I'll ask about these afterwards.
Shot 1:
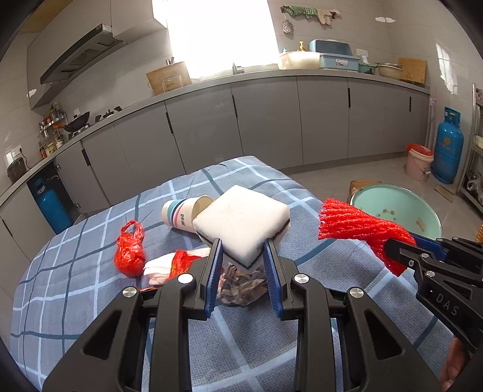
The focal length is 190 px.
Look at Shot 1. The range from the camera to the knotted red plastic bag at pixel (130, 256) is 23.7 cm.
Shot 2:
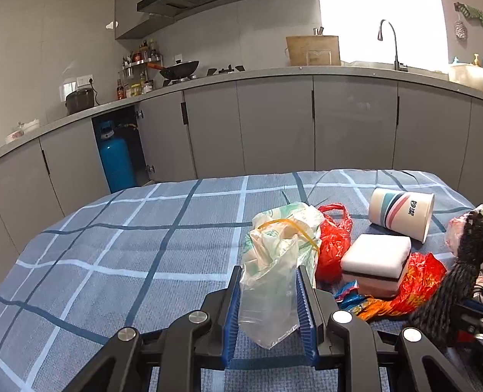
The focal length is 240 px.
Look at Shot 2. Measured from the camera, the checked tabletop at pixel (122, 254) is 31.1 cm away.
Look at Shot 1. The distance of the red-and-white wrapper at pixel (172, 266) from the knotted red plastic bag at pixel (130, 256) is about 7.6 cm.
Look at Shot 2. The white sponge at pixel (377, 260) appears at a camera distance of 17.0 cm.
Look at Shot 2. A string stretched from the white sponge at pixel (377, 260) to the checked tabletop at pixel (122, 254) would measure 32.5 cm.
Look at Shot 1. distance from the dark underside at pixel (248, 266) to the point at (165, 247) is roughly 24.0 cm
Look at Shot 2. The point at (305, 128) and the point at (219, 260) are 106.1 cm apart.
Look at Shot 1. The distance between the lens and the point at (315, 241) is 25.9 cm.
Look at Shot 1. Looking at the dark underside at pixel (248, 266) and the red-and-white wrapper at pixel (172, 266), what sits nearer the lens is the dark underside.
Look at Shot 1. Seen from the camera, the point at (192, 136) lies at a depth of 114.6 cm.
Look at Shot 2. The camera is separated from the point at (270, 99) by 119.0 cm.
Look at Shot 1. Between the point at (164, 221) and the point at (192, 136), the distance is 95.4 cm.
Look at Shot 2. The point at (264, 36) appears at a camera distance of 151.0 cm.
